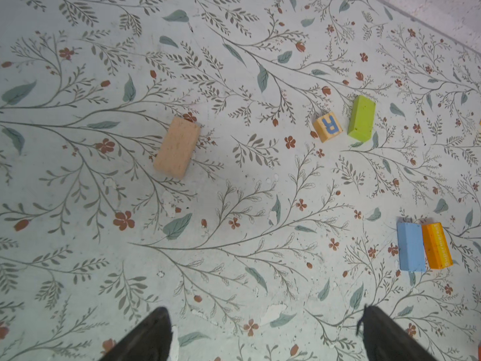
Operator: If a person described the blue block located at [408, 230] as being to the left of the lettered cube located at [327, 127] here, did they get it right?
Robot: No.
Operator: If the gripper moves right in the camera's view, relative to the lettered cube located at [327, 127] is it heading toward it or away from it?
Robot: Toward it.
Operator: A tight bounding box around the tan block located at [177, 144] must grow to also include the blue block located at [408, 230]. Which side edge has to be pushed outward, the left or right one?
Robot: Right.
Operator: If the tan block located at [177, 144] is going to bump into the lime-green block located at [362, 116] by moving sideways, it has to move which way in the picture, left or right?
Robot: Right.
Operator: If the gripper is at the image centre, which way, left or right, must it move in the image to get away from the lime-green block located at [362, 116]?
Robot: Left.
